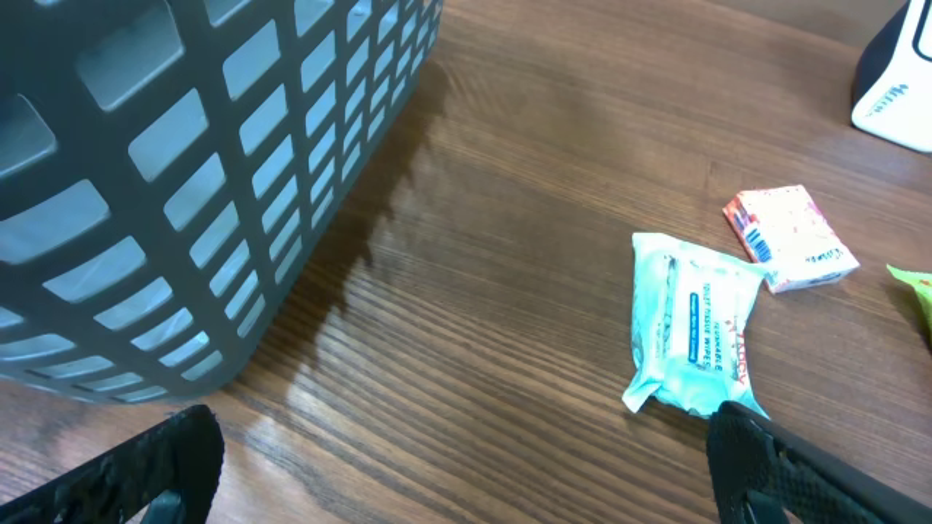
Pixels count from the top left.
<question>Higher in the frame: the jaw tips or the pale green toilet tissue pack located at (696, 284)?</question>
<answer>the pale green toilet tissue pack located at (696, 284)</answer>
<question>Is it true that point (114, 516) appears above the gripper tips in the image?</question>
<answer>no</answer>
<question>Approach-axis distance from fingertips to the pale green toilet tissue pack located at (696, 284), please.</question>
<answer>17.4 centimetres</answer>
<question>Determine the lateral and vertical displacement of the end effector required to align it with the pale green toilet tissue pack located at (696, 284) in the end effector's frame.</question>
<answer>13.6 centimetres right; 6.2 centimetres down</answer>
